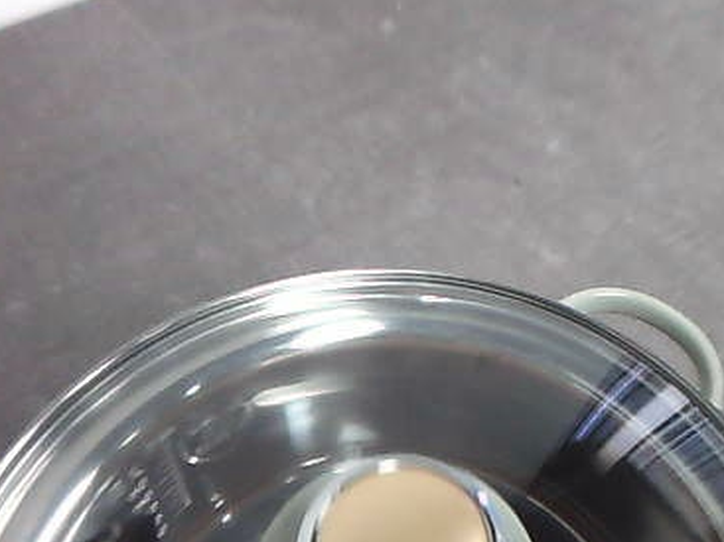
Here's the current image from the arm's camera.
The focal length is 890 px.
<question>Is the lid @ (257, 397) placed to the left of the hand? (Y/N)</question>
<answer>Y</answer>
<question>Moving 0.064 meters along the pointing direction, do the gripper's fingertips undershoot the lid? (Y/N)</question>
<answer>Y</answer>
